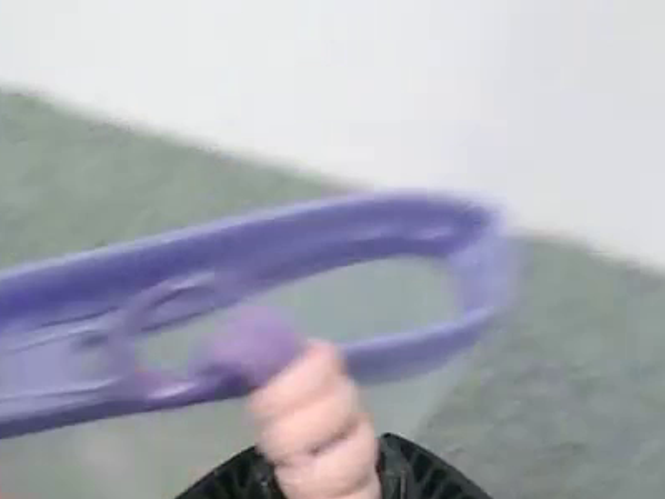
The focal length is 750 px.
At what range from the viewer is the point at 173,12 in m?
0.520

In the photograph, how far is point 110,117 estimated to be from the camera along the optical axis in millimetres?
571

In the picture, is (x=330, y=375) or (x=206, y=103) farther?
(x=206, y=103)

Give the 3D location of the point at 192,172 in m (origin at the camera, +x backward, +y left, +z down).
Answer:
(-0.531, 0.096, -0.053)

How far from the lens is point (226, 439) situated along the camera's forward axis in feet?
1.104

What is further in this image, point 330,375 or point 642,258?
point 642,258

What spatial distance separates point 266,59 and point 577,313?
26.6cm

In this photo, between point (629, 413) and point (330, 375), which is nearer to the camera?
point (330, 375)

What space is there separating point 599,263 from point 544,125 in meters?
0.104

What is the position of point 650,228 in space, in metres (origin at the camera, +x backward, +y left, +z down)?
(-0.515, -0.224, -0.015)

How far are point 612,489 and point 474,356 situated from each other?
0.340 ft

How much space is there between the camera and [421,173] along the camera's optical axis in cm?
53.8

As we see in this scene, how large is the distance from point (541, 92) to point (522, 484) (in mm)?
259

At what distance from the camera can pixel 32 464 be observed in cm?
32.4

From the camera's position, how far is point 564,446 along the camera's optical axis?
37.3 centimetres

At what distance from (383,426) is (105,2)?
34.4 centimetres

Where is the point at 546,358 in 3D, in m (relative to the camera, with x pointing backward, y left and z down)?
(-0.425, -0.124, 0.063)

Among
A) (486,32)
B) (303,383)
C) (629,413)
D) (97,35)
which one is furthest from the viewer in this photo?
(97,35)

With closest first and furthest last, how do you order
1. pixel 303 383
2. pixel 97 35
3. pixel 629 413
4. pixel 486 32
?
pixel 303 383 → pixel 629 413 → pixel 486 32 → pixel 97 35

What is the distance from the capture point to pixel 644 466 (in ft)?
1.210

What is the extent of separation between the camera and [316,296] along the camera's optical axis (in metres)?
0.441

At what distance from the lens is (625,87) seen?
1.548 ft

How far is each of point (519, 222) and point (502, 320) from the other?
0.113 m
